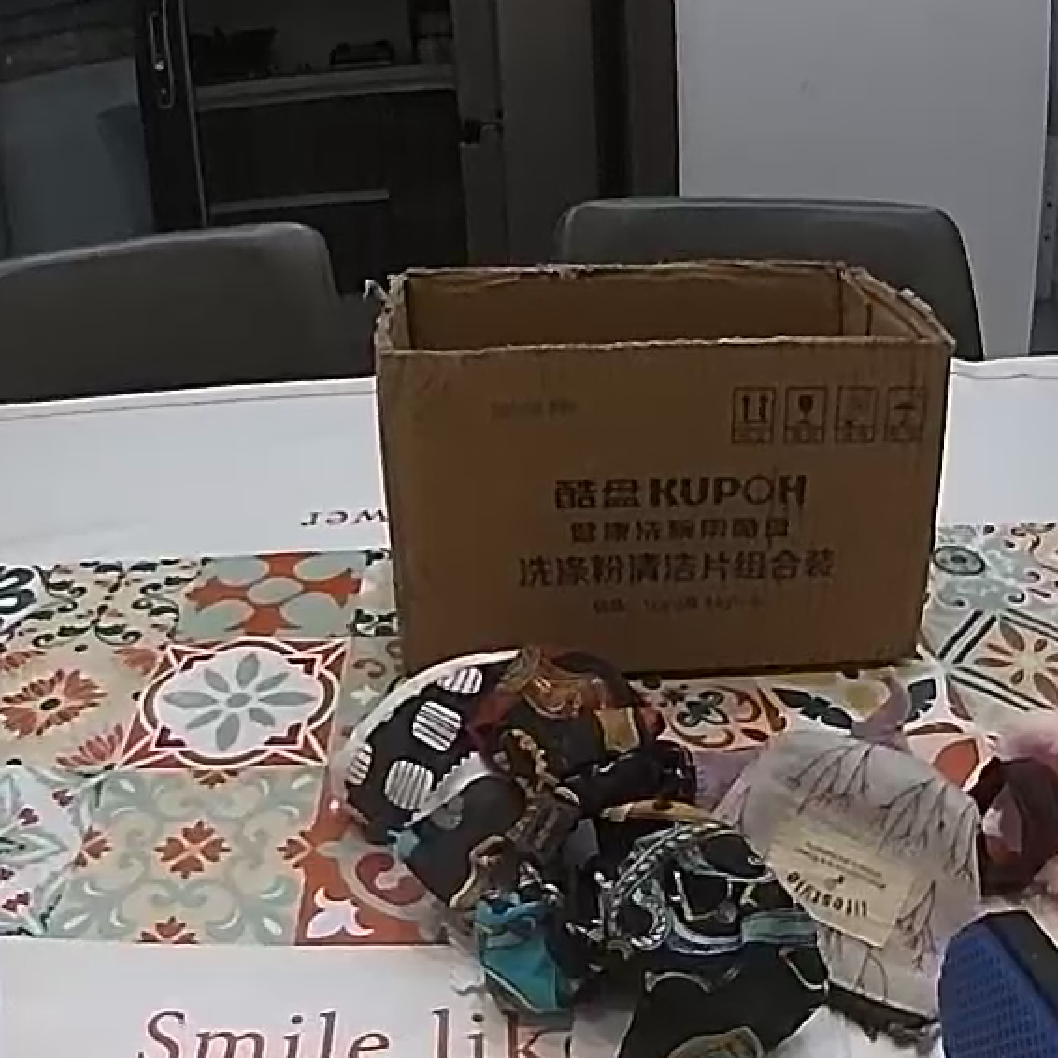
Going straight from the cardboard box at (660, 464) to the dark patterned cloths at (589, 840) covers 16 cm.
From the image, the width of the cardboard box is estimated at 23 cm.
The cardboard box is at a depth of 45 cm.
Seen from the camera, the dark patterned cloths lie at a depth of 35 cm.
